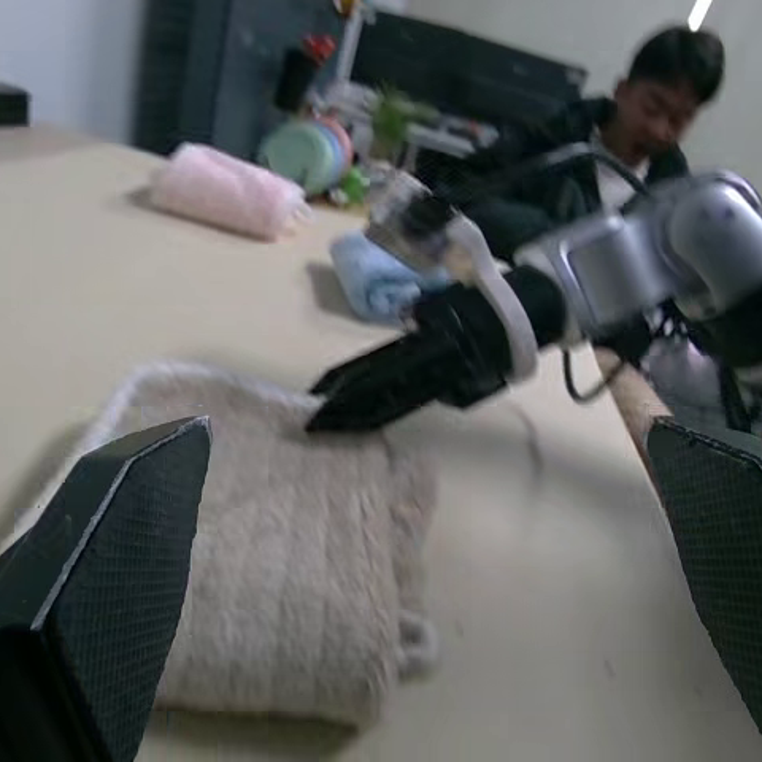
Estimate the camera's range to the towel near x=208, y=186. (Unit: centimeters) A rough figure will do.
approximately 59 cm
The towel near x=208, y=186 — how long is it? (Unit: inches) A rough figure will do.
approximately 6 in
